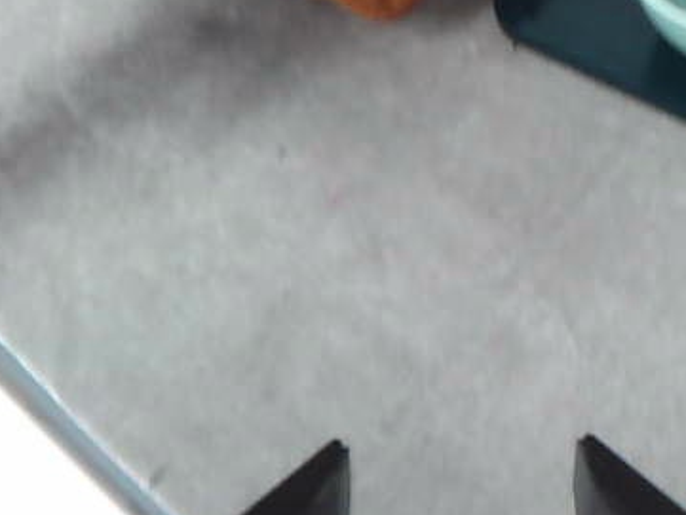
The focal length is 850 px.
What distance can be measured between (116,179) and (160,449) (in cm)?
14.9

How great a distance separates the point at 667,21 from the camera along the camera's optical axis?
11.99 inches

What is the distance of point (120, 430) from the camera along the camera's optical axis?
389 millimetres

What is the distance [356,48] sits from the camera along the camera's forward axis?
431mm

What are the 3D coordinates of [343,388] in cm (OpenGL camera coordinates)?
(0.0, -5.3, -35.1)

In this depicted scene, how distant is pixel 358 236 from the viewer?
1.249 ft

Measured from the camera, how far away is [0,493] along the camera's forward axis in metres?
0.401

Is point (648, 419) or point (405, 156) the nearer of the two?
point (648, 419)

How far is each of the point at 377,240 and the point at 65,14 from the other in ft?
0.890

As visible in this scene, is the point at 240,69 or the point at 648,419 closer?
the point at 648,419

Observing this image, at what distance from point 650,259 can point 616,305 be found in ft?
0.076

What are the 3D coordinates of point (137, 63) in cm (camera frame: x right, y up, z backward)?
(-11.0, 10.6, -48.8)

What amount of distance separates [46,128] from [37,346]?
0.430 ft

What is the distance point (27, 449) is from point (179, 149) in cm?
15.8

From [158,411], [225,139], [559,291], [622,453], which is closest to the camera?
[622,453]

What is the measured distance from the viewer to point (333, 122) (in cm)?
41.5

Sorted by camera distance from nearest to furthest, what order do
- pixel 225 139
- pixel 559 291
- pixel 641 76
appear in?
1. pixel 559 291
2. pixel 641 76
3. pixel 225 139

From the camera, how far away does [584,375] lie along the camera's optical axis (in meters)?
0.312

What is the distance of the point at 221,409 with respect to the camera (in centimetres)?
37.2

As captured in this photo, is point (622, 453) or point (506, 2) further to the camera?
point (506, 2)

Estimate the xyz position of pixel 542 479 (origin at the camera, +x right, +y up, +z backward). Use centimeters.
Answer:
(7.2, -8.1, -30.3)

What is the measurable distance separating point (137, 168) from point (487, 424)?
234 mm

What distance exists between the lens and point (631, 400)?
30.2cm
